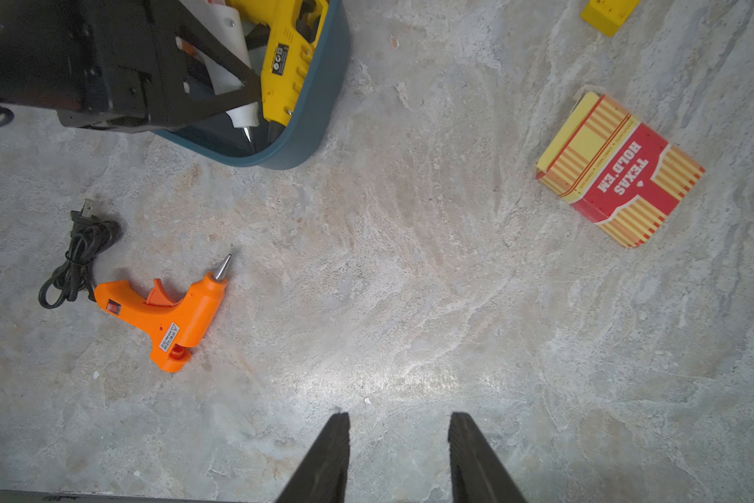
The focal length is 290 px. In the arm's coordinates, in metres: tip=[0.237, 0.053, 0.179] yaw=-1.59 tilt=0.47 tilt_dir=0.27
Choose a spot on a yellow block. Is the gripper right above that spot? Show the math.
Yellow block: at (613, 3)
Spot straight below the gripper: (427, 316)
Offset right in the image ≈ 0.139 m
Offset up in the image ≈ 0.229 m
Image right, in the arm's axes = (cos(yaw), sin(yaw)) = (cos(-1.59), sin(-1.59)) = (-0.019, -1.000)
Image up, in the arm's axes = (-sin(yaw), cos(yaw)) = (1.000, -0.019)
Move = offset right × image right + offset up × image up = 0.139 × (-0.019, -1.000) + 0.229 × (1.000, -0.019) = (0.226, -0.143) m
Goal = tip + move = (0.237, 0.053) + (0.226, -0.143) = (0.463, -0.090) m
Distance to move = √(0.226² + (-0.143)²) = 0.267 m
Lined up (within 0.02 m)? 0.267 ≥ 0.02, so no
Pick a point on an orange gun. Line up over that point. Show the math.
Orange gun: at (175, 323)
Spot straight below the gripper: (427, 316)
Offset right in the image ≈ -0.239 m
Offset up in the image ≈ -0.011 m
Image right, in the arm's axes = (cos(yaw), sin(yaw)) = (cos(-1.59), sin(-1.59)) = (-0.019, -1.000)
Image up, in the arm's axes = (-sin(yaw), cos(yaw)) = (1.000, -0.019)
Move = offset right × image right + offset up × image up = -0.239 × (-0.019, -1.000) + (-0.011) × (1.000, -0.019) = (-0.006, 0.239) m
Goal = tip + move = (0.237, 0.053) + (-0.006, 0.239) = (0.231, 0.292) m
Distance to move = √((-0.006)² + 0.239²) = 0.239 m
Already lined up (within 0.02 m)? 0.239 ≥ 0.02, so no
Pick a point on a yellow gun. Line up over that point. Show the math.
Yellow gun: at (292, 10)
Spot straight below the gripper: (427, 316)
Offset right in the image ≈ -0.096 m
Offset up in the image ≈ 0.217 m
Image right, in the arm's axes = (cos(yaw), sin(yaw)) = (cos(-1.59), sin(-1.59)) = (-0.019, -1.000)
Image up, in the arm's axes = (-sin(yaw), cos(yaw)) = (1.000, -0.019)
Move = offset right × image right + offset up × image up = -0.096 × (-0.019, -1.000) + 0.217 × (1.000, -0.019) = (0.219, 0.092) m
Goal = tip + move = (0.237, 0.053) + (0.219, 0.092) = (0.456, 0.145) m
Distance to move = √(0.219² + 0.092²) = 0.238 m
Already lined up (within 0.02 m)? 0.238 ≥ 0.02, so no
